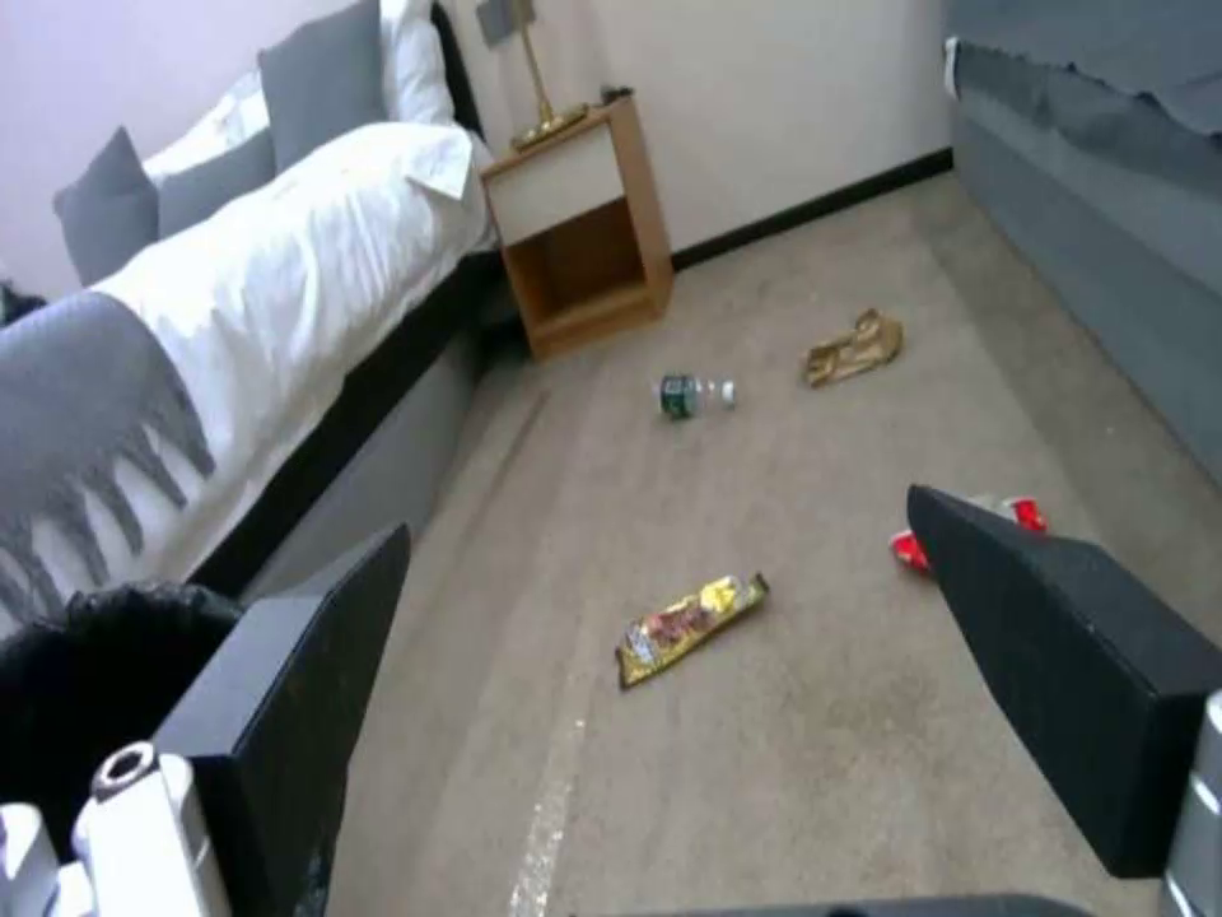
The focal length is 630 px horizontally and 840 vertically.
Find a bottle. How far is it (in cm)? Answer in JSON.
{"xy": [685, 396], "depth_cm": 124.0}
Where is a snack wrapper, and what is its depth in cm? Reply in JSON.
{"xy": [660, 638], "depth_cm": 81.9}
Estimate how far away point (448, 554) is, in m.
1.223
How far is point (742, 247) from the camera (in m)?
1.956
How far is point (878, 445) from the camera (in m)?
0.963
